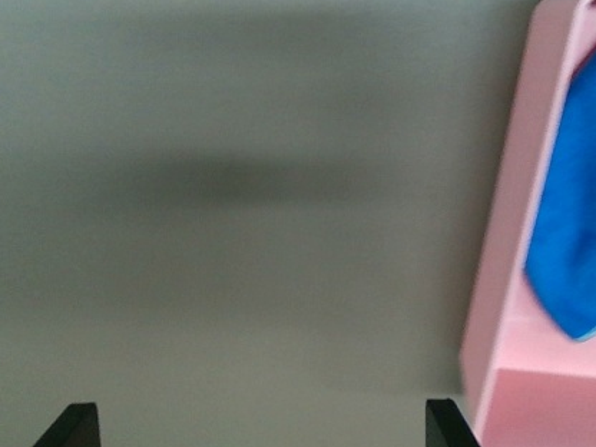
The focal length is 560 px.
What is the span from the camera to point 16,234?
474mm

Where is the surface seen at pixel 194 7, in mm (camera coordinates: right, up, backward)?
(-73, 151, -382)

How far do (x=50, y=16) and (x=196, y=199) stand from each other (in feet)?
0.56

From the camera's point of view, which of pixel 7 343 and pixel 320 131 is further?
pixel 7 343

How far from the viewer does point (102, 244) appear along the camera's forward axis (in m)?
0.47

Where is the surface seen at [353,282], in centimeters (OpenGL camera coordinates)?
(4.6, -4.9, -46.3)

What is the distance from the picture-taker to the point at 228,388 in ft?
1.72

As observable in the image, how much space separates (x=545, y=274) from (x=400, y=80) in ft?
0.62

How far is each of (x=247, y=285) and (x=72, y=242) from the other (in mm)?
153

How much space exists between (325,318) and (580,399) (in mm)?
218

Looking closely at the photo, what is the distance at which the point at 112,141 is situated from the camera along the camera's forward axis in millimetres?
430

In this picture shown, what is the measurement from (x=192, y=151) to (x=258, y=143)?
52 mm

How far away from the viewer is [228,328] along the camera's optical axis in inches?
19.48

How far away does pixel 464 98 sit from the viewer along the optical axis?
15.39 inches

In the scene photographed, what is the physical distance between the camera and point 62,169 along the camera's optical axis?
0.44 meters

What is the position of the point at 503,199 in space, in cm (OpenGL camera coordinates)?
(14.4, 1.7, -38.6)

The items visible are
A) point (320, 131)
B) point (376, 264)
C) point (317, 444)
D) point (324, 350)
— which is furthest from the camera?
point (317, 444)

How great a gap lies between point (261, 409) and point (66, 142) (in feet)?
0.97

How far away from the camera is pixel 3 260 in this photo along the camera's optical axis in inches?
19.14

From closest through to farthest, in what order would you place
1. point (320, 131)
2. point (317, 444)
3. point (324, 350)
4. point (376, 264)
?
point (320, 131) < point (376, 264) < point (324, 350) < point (317, 444)

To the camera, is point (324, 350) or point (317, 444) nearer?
point (324, 350)

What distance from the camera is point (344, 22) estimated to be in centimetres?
37.7
